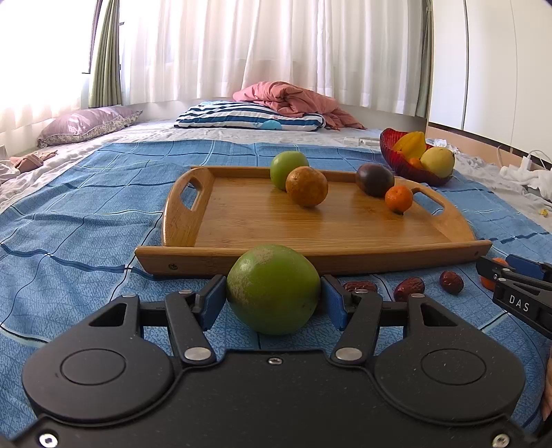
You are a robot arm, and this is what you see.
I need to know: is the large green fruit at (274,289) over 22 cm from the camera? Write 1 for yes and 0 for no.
0
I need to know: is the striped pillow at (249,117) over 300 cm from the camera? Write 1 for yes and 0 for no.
0
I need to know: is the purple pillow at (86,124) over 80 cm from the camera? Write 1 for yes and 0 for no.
1
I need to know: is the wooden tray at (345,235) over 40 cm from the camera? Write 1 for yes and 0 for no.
0
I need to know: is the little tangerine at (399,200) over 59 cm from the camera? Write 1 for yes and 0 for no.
0
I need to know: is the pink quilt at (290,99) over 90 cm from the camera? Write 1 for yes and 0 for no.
1
